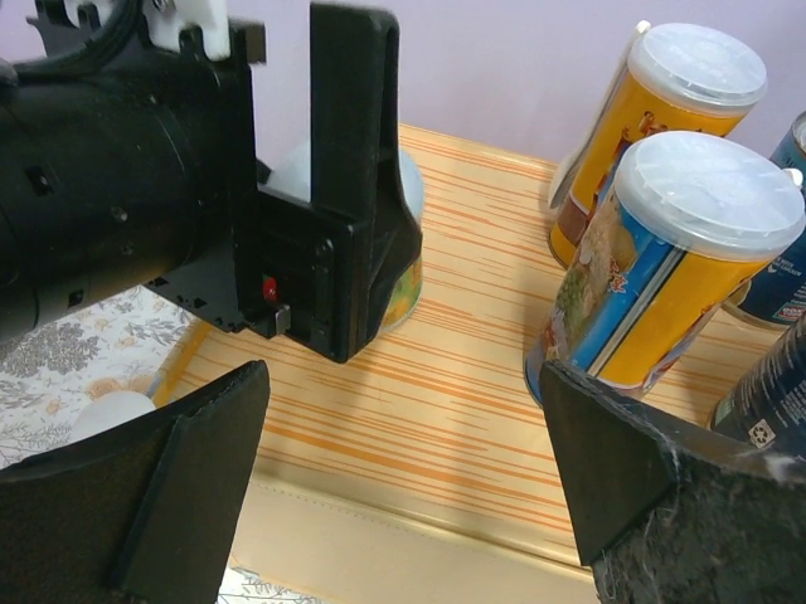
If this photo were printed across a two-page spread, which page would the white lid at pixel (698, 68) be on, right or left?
right
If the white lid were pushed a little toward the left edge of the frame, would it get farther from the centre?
no
